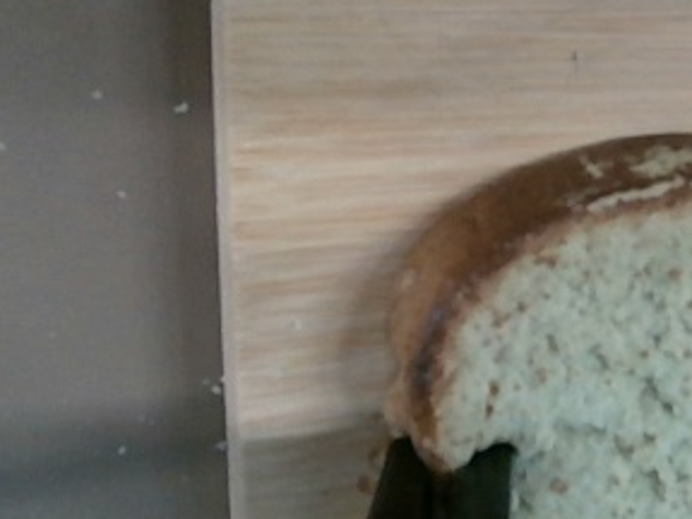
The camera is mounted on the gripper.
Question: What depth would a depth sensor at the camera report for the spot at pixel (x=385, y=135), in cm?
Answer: 14cm

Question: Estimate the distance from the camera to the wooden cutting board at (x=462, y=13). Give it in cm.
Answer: 14cm

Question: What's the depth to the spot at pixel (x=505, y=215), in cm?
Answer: 14cm

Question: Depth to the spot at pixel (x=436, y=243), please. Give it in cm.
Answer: 15cm

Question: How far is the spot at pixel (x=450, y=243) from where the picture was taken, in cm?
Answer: 15cm

